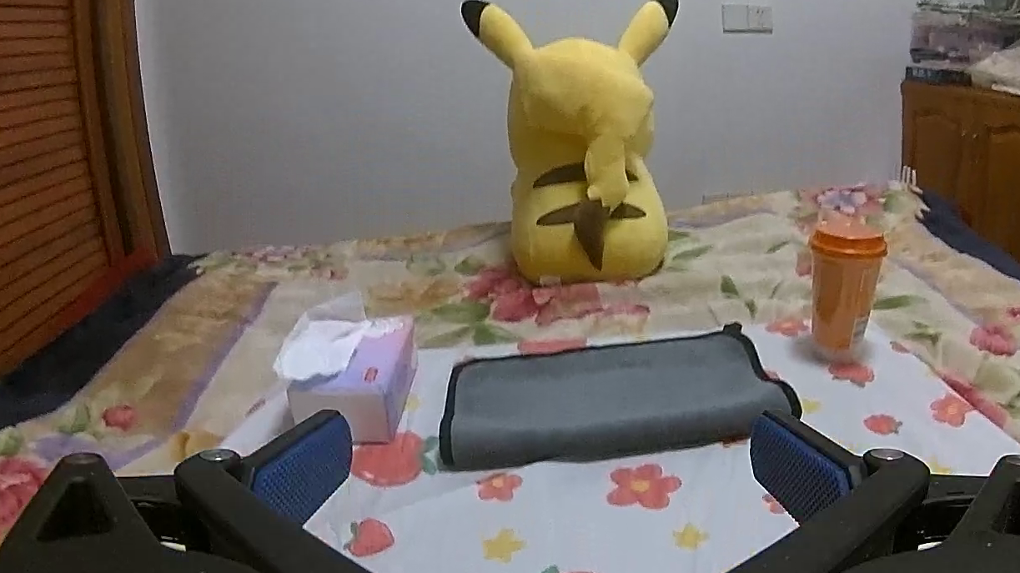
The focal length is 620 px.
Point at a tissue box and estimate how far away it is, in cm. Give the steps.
Pixel: (371, 389)
Endpoints: (349, 364), (392, 437)
Size in pixels = sqrt((392 - 349)^2 + (437 - 364)^2) = 85 px
Physical size ≈ 7.3 cm
Depth = focal length * physical size / size in pixels = 620 * 7.3 / 85 = 53.2 cm
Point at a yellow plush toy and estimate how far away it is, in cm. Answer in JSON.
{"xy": [589, 216], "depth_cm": 83.6}
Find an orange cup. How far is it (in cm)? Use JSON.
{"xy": [848, 246], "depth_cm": 54.9}
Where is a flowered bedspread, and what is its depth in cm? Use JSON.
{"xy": [185, 381], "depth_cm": 61.8}
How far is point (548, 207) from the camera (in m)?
0.876
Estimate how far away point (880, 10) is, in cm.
175.7
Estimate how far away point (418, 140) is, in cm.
182.1
